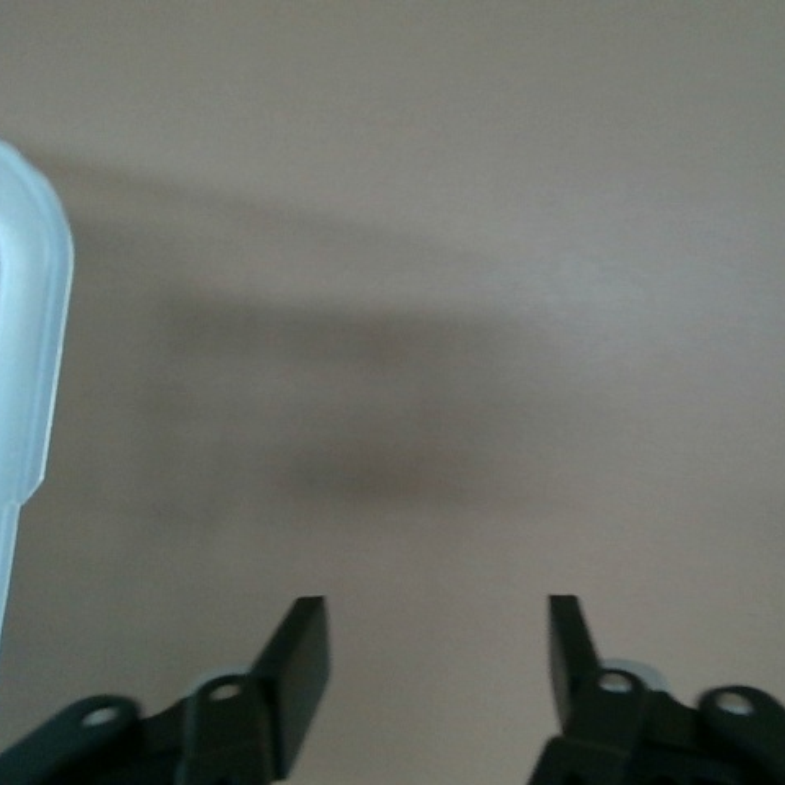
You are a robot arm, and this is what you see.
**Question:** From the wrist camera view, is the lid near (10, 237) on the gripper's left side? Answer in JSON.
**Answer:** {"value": true}

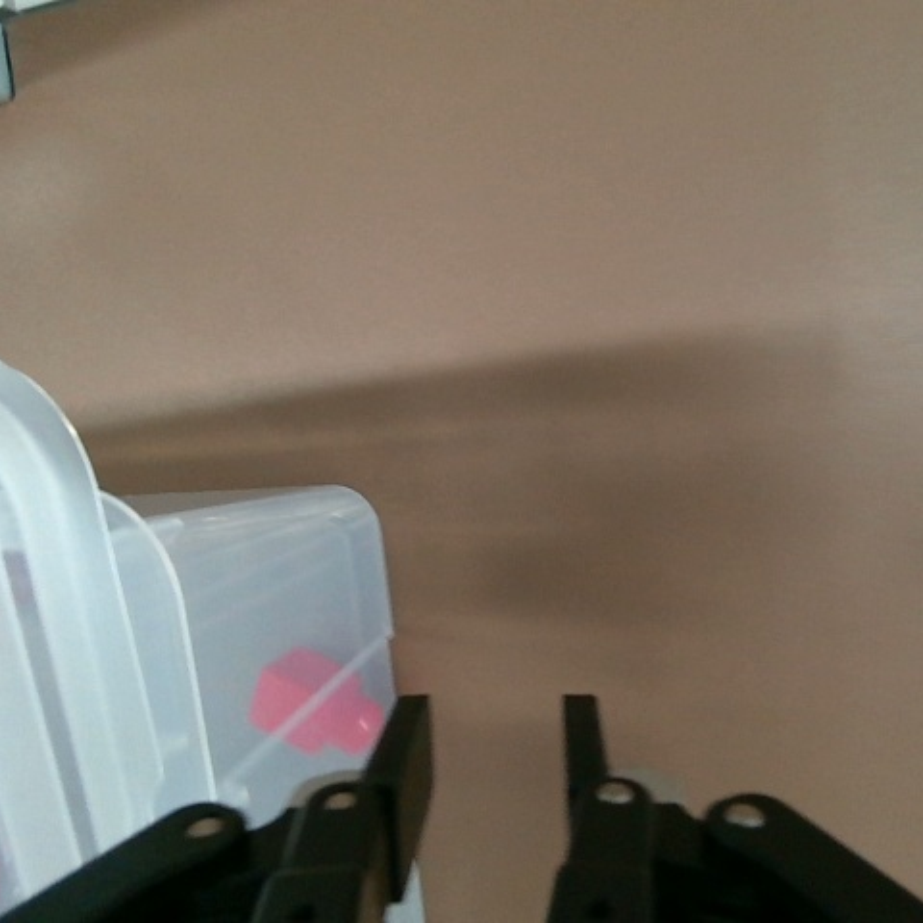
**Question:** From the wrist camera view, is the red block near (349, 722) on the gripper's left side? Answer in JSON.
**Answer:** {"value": true}

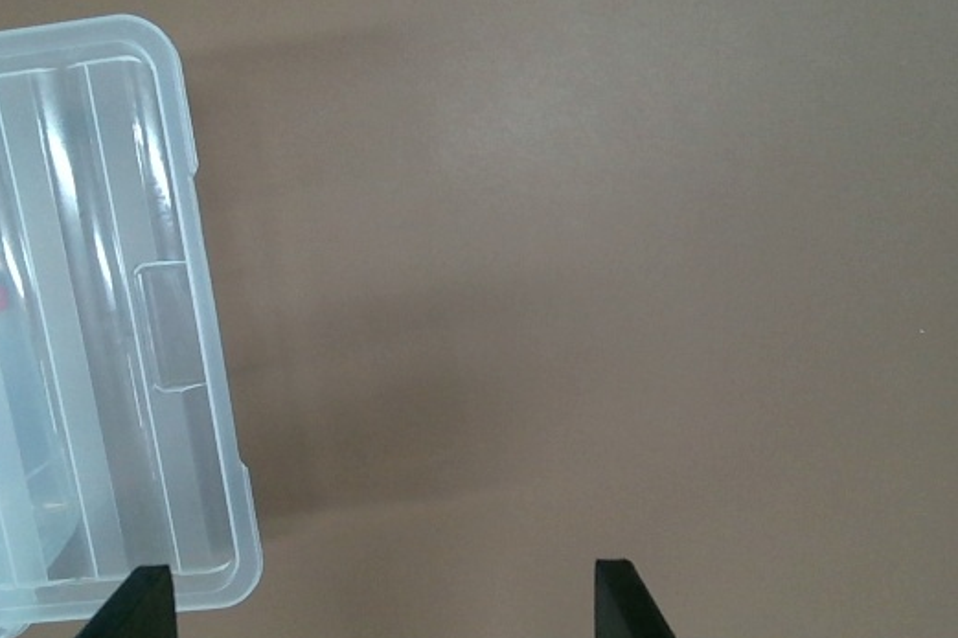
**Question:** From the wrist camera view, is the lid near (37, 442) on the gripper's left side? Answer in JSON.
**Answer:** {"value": true}

